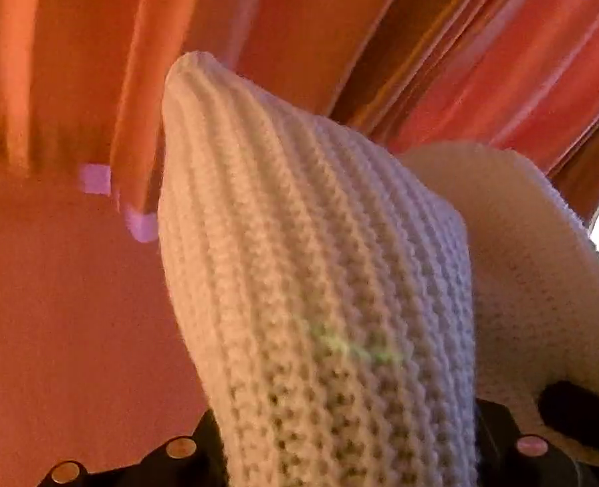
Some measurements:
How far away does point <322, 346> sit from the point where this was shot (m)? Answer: It's roughly 0.069 m from the lens.
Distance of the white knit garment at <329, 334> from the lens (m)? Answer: 0.070 m, roughly.
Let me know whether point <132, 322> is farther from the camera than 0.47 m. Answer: no
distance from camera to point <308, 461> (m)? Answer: Approximately 0.062 m.
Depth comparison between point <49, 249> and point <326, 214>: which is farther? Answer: Farther: point <49, 249>
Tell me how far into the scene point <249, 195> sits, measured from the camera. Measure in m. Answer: I'd estimate 0.085 m.
